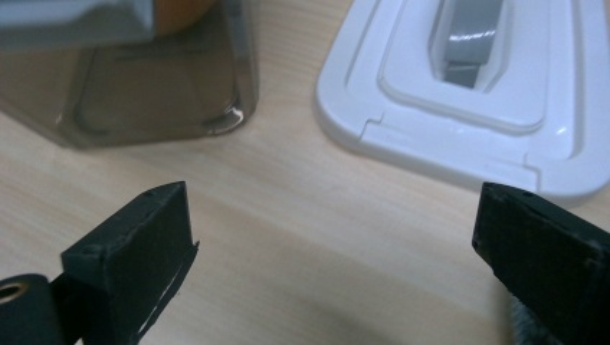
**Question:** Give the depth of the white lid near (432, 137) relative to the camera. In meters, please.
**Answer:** 0.179

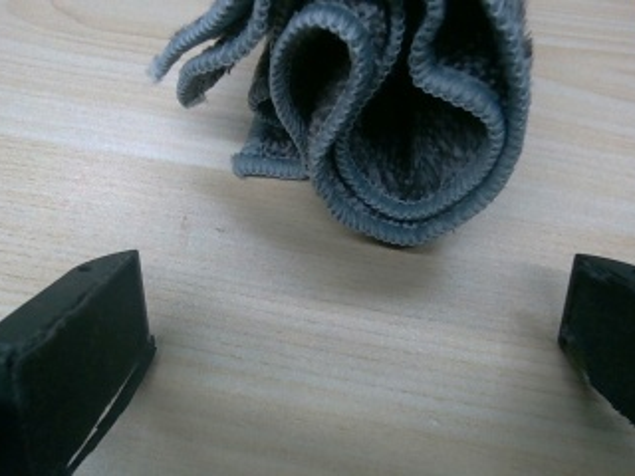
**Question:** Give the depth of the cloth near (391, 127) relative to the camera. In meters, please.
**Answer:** 0.101

